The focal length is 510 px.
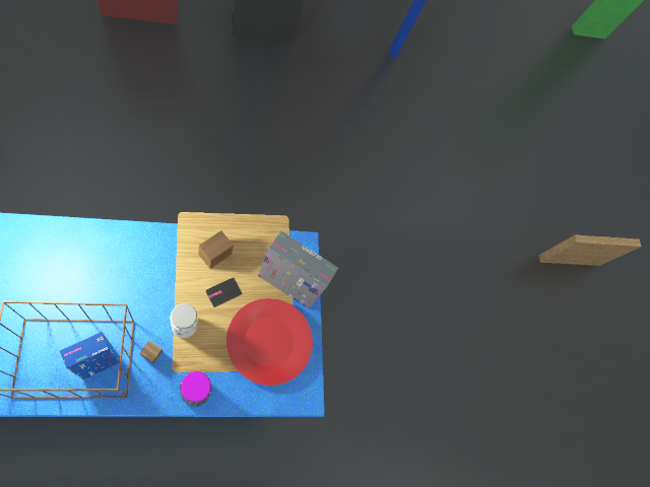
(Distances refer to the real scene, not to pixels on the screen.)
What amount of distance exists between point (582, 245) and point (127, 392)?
6.272 ft

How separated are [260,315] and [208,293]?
5.92 inches

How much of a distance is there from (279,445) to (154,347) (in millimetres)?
835

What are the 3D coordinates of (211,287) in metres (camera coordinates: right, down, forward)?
(-0.306, 0.120, 1.352)

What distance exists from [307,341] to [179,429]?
765 mm

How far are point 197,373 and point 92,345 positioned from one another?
242mm

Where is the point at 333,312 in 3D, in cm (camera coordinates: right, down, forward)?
(3.3, 28.7, 209.6)

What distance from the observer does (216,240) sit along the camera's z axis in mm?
1332

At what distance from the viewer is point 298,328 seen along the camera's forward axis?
1.36 meters

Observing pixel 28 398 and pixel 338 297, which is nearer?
pixel 28 398

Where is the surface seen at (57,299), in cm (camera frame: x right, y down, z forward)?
(-68.0, 14.4, 124.3)

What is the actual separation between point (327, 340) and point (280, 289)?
72.0 cm

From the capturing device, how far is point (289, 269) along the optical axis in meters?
1.24

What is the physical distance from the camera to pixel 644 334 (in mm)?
2423

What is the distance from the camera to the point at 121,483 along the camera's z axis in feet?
5.51

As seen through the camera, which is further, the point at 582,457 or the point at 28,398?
the point at 582,457

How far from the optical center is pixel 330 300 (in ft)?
6.93

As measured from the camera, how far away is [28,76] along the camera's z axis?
2162mm

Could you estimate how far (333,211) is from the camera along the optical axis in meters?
2.27

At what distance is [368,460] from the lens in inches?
75.27
